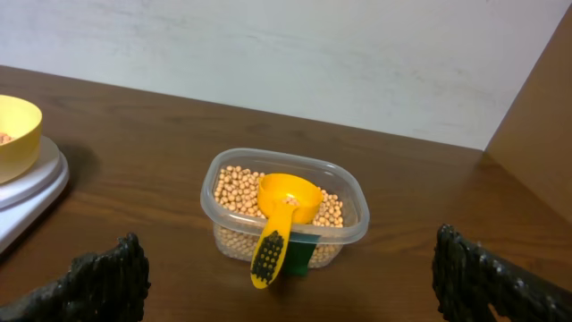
Query: If I wanted my jaws lined up with the scale @ [29, 192], how far would I slide sideways?
[A] 0.236 m to the right
[B] 0.236 m to the left
Result: [B]
Query: Tell me how far the end effector's fingertips are from the bowl @ [21, 113].
[A] 0.712 m
[B] 0.340 m
[C] 1.491 m
Result: [B]
Query: how far is the hand from the scoop @ [282, 187] at the finger tips
[A] 0.216 m
[B] 0.138 m
[C] 0.088 m
Result: [A]
